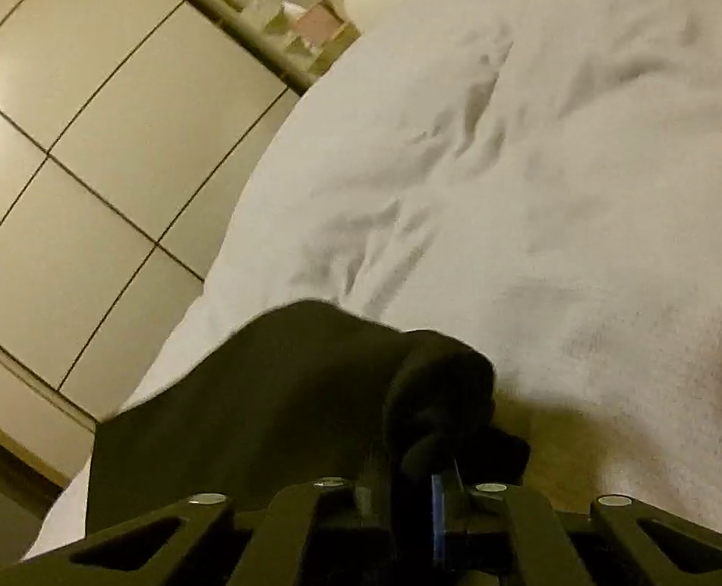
Seen from the camera, which is farther off, the surface at (441, 290) or the surface at (103, 188)?

The surface at (103, 188) is further away.

Seen from the camera, which is farther off, the surface at (98, 388) or the surface at (512, 287)?

The surface at (98, 388) is further away.

Seen from the camera, which is farther off, the surface at (219, 75) or the surface at (448, 230)?

The surface at (219, 75) is further away.

What's the distance from my viewpoint to the surface at (197, 27)? Give it in m. Round it.

2.1 m.

what's the real distance the surface at (441, 290) to the surface at (197, 27)
Give it in m. Round it.

About 2.2 m.

how far apart the surface at (219, 75) and the surface at (103, 188)
Give it in m. Round it.

Roughly 0.6 m in a straight line.

